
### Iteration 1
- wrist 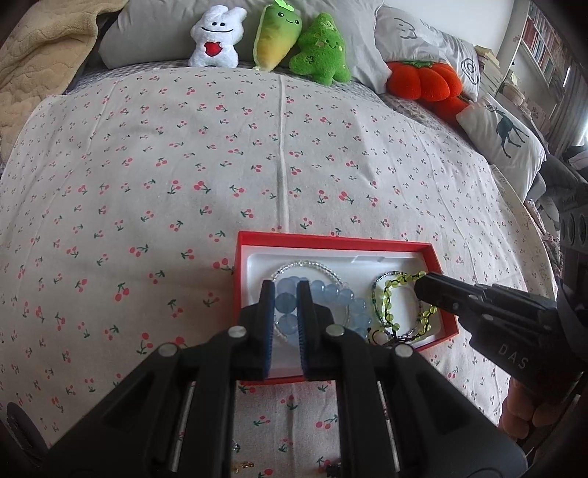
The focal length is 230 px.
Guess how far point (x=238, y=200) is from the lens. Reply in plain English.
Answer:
Close to 0.217 meters.
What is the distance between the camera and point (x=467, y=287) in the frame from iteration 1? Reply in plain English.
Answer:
0.115 meters from the camera.

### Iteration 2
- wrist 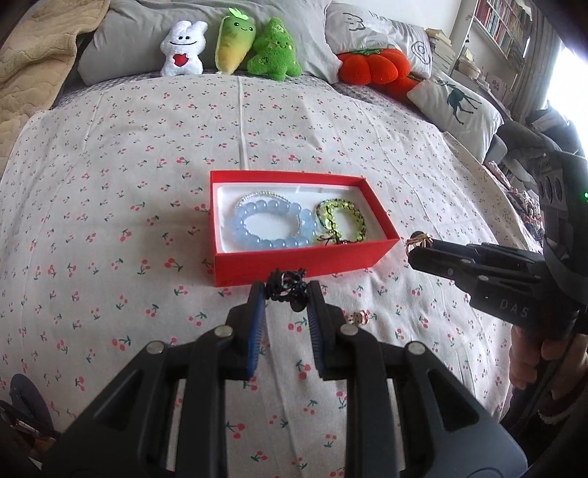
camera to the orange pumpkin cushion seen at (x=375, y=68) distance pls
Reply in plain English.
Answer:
It's 0.625 meters away.
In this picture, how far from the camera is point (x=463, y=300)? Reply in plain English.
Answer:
Around 0.241 meters.
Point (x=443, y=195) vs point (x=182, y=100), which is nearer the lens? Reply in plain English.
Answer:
Point (x=182, y=100) is closest.

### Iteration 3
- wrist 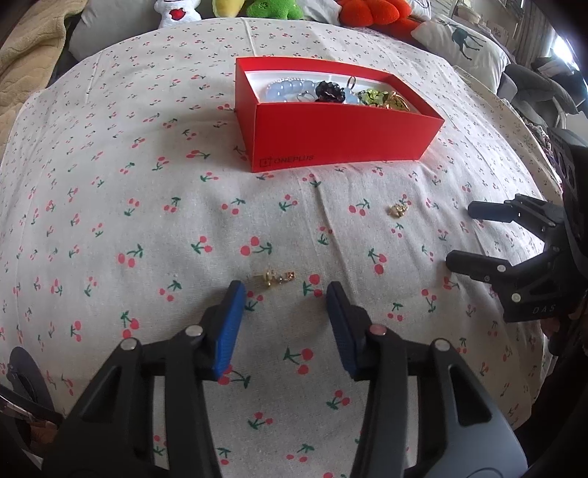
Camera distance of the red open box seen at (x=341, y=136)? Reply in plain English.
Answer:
Roughly 0.148 meters.
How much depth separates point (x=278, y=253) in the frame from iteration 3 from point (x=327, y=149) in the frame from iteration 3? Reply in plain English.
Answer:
My estimate is 0.027 meters.
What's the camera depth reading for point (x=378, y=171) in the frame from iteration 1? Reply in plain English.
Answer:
Its depth is about 0.301 meters.
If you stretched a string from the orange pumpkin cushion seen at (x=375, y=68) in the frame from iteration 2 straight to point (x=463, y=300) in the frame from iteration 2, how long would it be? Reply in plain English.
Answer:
They're about 0.805 meters apart.
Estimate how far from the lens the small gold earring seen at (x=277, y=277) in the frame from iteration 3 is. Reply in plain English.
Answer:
Estimated at 0.123 meters.
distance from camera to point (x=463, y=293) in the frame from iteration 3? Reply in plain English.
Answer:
Close to 0.124 meters.
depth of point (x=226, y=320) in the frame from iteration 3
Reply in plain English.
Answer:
It's 0.083 meters away.
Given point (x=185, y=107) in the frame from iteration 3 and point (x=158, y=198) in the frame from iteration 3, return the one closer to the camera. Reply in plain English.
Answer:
Closer: point (x=158, y=198) in the frame from iteration 3
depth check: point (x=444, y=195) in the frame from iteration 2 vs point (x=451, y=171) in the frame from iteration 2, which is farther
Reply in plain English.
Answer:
Point (x=451, y=171) in the frame from iteration 2, I'd say.
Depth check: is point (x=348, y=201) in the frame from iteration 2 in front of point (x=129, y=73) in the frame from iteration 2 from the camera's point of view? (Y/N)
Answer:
Y
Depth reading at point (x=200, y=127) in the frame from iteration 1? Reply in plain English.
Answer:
It's roughly 0.264 meters from the lens.
